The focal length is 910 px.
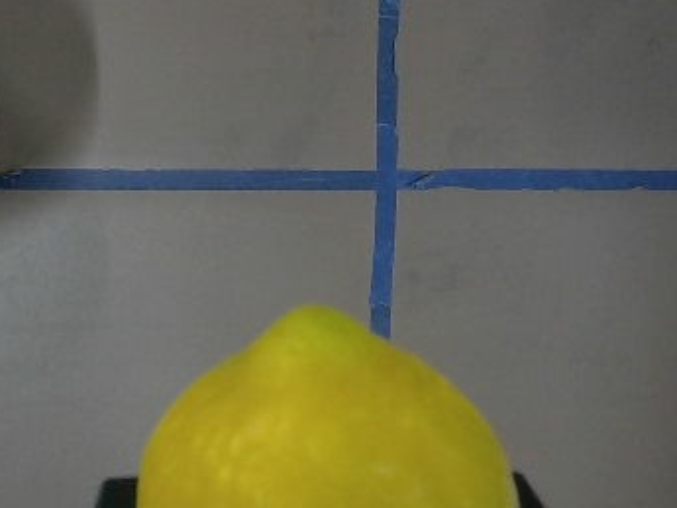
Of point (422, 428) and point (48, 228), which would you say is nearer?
point (422, 428)

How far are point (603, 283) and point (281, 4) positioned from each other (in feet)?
0.68

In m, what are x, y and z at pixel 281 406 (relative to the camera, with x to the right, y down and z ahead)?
(-0.009, 0.024, 0.145)

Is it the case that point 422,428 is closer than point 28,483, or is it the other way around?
point 422,428

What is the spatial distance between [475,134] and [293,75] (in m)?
0.09

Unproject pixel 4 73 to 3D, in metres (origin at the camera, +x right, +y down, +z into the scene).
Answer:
(-0.155, -0.084, 0.407)

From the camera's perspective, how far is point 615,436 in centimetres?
48.3

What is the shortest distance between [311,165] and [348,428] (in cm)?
29.9

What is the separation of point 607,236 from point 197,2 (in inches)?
8.92

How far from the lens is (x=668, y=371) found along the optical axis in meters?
0.48

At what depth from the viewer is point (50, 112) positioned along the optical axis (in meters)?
0.41

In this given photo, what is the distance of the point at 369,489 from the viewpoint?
138 millimetres

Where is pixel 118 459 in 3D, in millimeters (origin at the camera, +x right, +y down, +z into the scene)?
(-110, 103, 456)

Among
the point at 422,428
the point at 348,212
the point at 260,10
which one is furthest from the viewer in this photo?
the point at 348,212

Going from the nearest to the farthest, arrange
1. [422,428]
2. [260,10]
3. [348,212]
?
[422,428]
[260,10]
[348,212]

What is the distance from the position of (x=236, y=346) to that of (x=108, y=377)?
6.5 centimetres

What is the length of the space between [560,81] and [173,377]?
23.4 cm

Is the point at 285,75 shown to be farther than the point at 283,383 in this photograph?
Yes

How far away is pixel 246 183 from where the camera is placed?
432 millimetres

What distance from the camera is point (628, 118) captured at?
1.466ft

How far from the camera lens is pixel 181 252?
0.44 m

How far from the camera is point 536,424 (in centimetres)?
47.7

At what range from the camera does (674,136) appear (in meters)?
0.45
